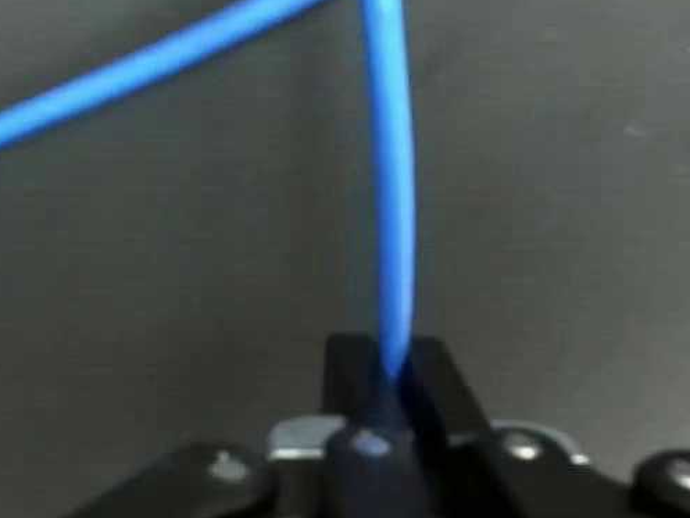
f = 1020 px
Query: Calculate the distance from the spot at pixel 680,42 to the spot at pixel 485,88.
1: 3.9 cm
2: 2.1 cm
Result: 1
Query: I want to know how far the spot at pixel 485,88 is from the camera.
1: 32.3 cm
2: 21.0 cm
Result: 2
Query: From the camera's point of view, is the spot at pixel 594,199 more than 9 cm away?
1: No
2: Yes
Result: 2
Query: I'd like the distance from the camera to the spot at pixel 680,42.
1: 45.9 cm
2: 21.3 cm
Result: 2
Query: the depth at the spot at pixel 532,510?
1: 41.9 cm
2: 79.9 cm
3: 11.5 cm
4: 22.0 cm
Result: 3
